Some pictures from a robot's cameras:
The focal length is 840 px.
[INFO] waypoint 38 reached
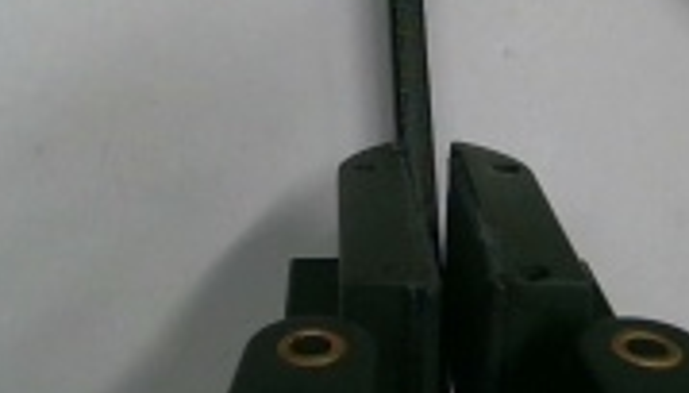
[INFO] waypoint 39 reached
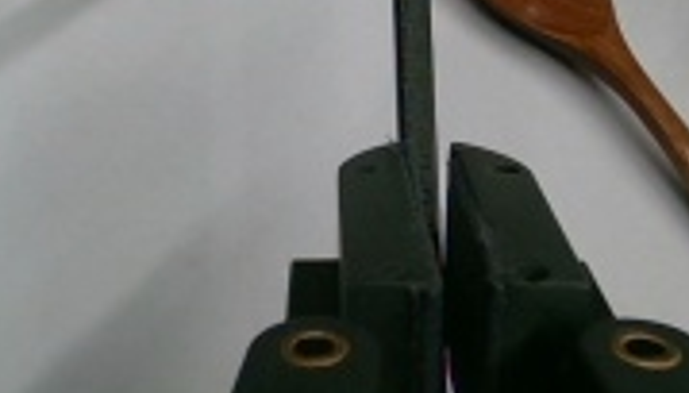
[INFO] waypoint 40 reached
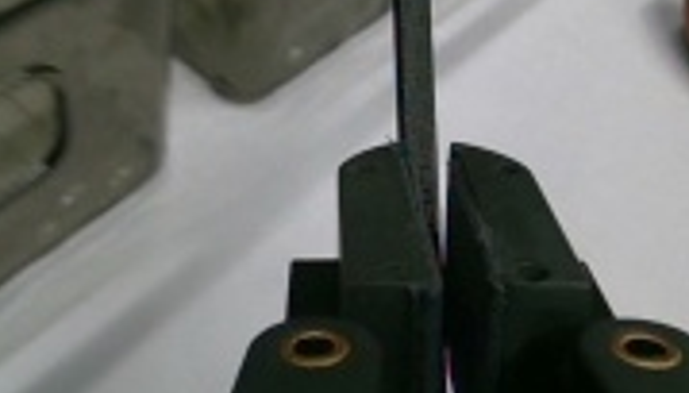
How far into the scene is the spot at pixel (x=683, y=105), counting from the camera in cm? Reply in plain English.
Measured from the camera, the spot at pixel (x=683, y=105) is 27.3 cm away.
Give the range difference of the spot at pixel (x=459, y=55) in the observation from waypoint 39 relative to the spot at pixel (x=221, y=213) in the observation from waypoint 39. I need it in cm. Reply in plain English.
Compared with the spot at pixel (x=221, y=213) in the observation from waypoint 39, the spot at pixel (x=459, y=55) in the observation from waypoint 39 is farther from the lens by 4.0 cm.
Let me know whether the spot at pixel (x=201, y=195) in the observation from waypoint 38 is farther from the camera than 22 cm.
No
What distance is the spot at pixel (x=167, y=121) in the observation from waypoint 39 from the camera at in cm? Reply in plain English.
The spot at pixel (x=167, y=121) in the observation from waypoint 39 sits 18.0 cm from the camera.
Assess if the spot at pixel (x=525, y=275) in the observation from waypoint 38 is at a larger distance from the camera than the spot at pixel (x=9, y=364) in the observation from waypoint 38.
No
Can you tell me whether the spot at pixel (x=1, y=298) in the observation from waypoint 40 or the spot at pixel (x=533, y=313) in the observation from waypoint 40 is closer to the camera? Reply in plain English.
Depth-wise, of the spot at pixel (x=1, y=298) in the observation from waypoint 40 and the spot at pixel (x=533, y=313) in the observation from waypoint 40, the nearer is the spot at pixel (x=533, y=313) in the observation from waypoint 40.
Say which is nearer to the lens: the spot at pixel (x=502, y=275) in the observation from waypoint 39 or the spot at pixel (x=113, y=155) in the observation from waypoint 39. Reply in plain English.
The spot at pixel (x=502, y=275) in the observation from waypoint 39 and the spot at pixel (x=113, y=155) in the observation from waypoint 39 differ in depth, and the closer of them is the spot at pixel (x=502, y=275) in the observation from waypoint 39.
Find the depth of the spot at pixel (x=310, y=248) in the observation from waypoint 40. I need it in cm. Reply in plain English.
In camera coordinates, the spot at pixel (x=310, y=248) in the observation from waypoint 40 has a depth of 21.5 cm.
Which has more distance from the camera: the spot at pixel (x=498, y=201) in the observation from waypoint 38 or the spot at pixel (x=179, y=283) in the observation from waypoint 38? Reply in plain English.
Of the pair the spot at pixel (x=179, y=283) in the observation from waypoint 38 and the spot at pixel (x=498, y=201) in the observation from waypoint 38, the one farther out is the spot at pixel (x=179, y=283) in the observation from waypoint 38.
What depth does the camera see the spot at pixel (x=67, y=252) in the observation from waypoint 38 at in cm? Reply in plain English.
The camera depth at the spot at pixel (x=67, y=252) in the observation from waypoint 38 is 11.1 cm.
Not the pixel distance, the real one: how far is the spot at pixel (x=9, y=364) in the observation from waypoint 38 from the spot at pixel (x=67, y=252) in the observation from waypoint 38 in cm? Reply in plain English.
The Euclidean distance from the spot at pixel (x=9, y=364) in the observation from waypoint 38 to the spot at pixel (x=67, y=252) in the observation from waypoint 38 measures 1.6 cm.
